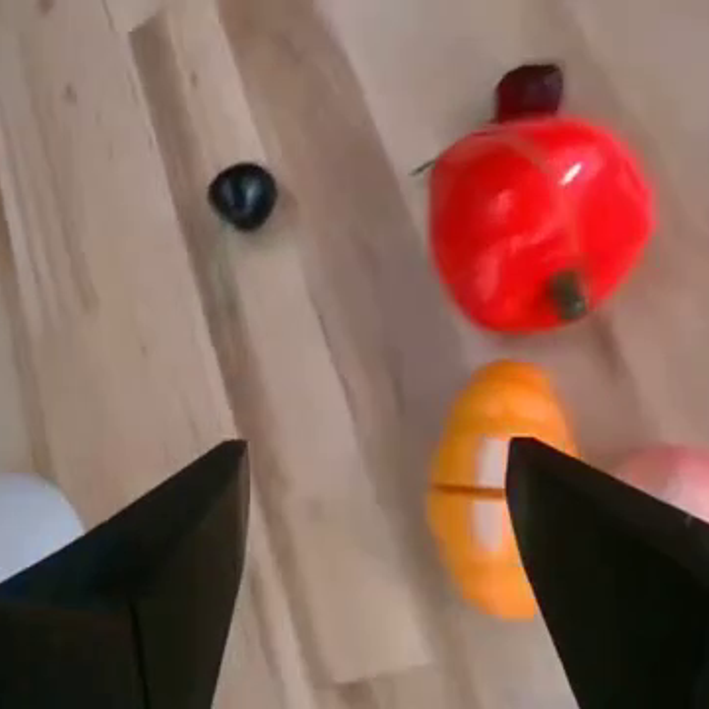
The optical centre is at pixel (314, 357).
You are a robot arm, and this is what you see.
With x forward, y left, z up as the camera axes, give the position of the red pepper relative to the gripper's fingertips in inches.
(1.8, -1.6, 2.1)
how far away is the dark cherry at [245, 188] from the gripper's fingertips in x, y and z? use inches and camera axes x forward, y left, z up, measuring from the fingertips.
(4.7, 1.6, 3.1)
